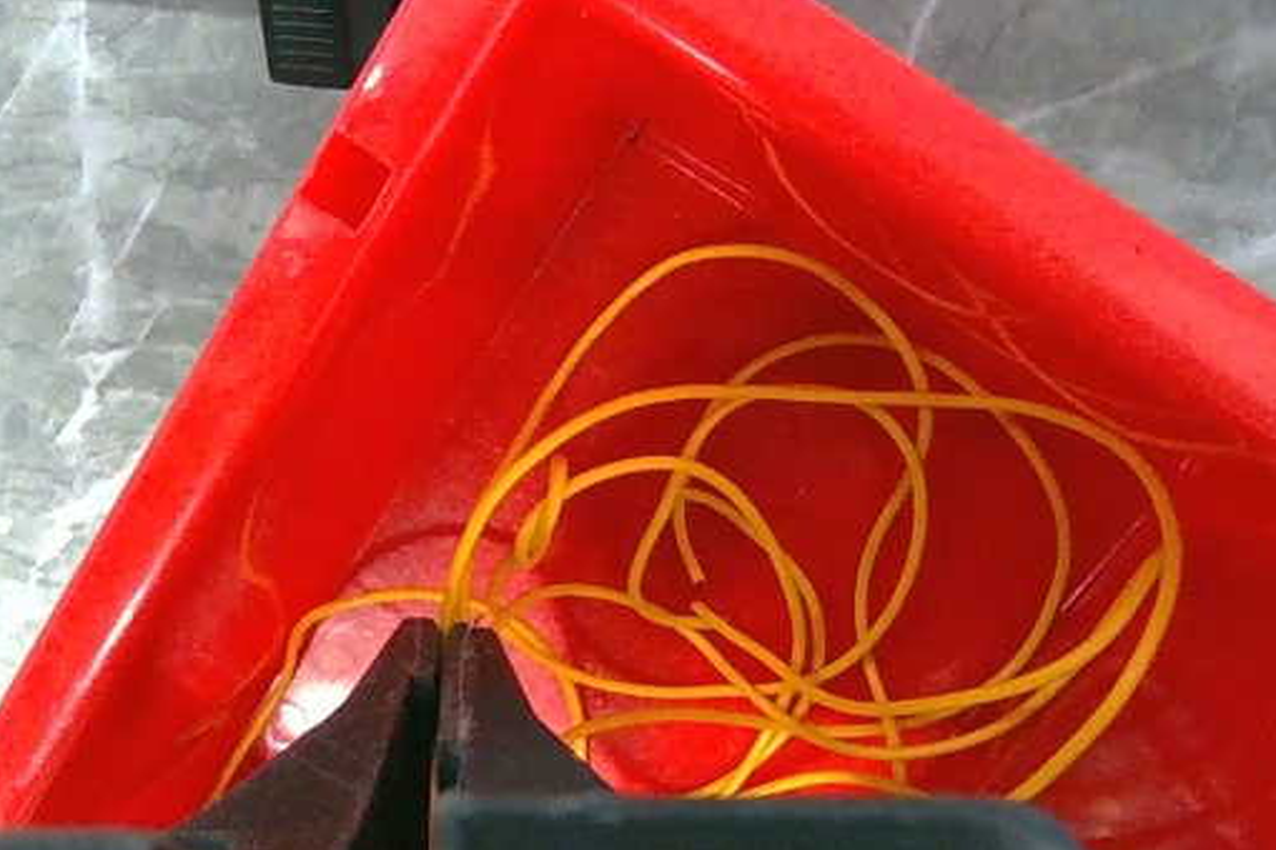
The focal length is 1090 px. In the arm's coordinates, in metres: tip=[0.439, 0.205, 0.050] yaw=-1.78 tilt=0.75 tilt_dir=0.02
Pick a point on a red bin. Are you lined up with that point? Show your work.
Red bin: pixel (164, 545)
Where the gripper would land if it went straight down: (500, 598)
Error right in the image ≈ -0.021 m
Error up in the image ≈ 0.021 m
Image right, in the arm's axes = (cos(yaw), sin(yaw)) = (cos(-1.78), sin(-1.78)) = (-0.208, -0.978)
Image up, in the arm's axes = (-sin(yaw), cos(yaw)) = (0.978, -0.208)
Move = error right × image right + error up × image up = -0.021 × (-0.208, -0.978) + 0.021 × (0.978, -0.208) = (0.025, 0.016) m
Target = tip + move = (0.439, 0.205) + (0.025, 0.016) = (0.464, 0.221) m
Length of the move = √(0.025² + 0.016²) = 0.030 m
Lined up (within 0.02 m)? 0.030 ≥ 0.02, so no
